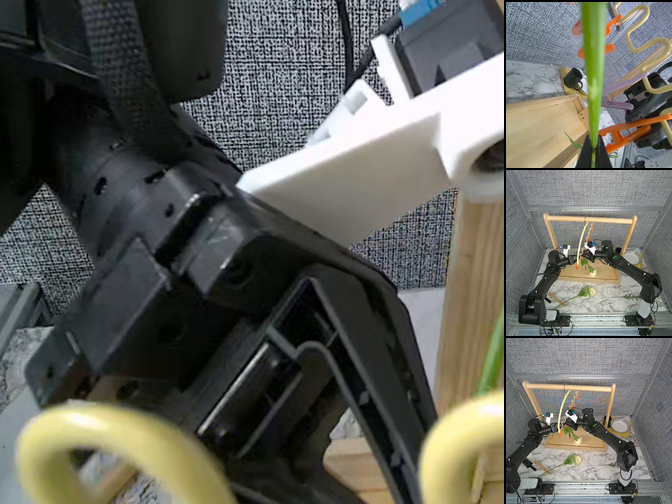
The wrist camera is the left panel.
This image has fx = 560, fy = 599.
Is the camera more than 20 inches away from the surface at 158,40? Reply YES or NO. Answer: NO
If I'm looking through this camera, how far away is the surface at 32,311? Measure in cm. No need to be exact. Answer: Depth: 73 centimeters.
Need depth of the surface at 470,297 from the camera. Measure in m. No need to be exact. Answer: Its depth is about 0.31 meters.
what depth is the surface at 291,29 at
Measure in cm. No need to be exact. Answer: That's 55 centimeters.
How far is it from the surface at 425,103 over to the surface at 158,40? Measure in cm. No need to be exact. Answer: roughly 8 centimeters
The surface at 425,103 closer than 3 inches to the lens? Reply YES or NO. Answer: NO
